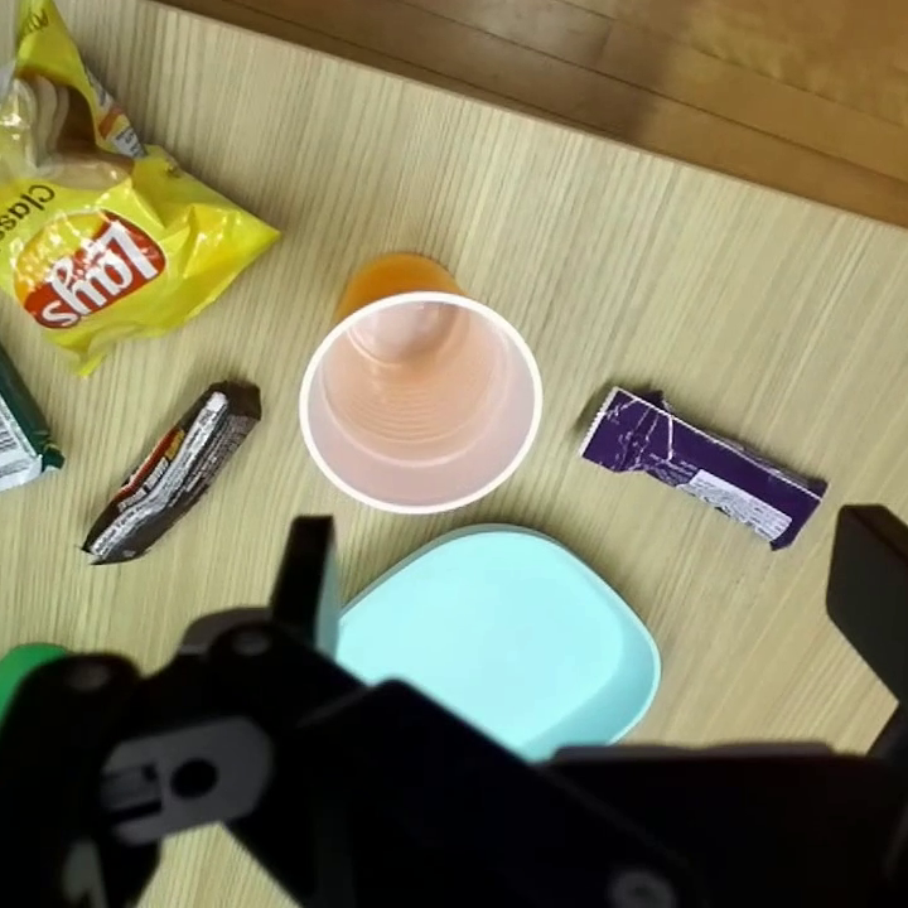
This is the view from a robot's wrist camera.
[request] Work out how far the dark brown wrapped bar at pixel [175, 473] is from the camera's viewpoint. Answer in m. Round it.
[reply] 0.46
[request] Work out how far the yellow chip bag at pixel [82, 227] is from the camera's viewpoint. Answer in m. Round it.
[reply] 0.36
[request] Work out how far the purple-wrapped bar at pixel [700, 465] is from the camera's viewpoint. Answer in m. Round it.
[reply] 0.48
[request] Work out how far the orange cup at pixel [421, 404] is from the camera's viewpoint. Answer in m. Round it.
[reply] 0.43
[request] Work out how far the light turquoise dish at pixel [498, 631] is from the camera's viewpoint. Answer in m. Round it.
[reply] 0.54
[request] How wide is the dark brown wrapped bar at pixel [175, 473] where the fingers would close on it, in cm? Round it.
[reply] 3
